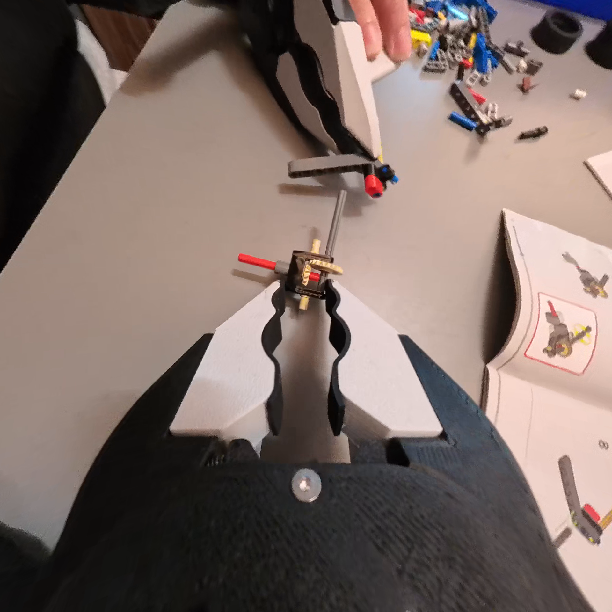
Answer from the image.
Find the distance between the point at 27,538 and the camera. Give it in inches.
around 4.6 in
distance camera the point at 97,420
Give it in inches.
around 5.2 in
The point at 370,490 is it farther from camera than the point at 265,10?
no
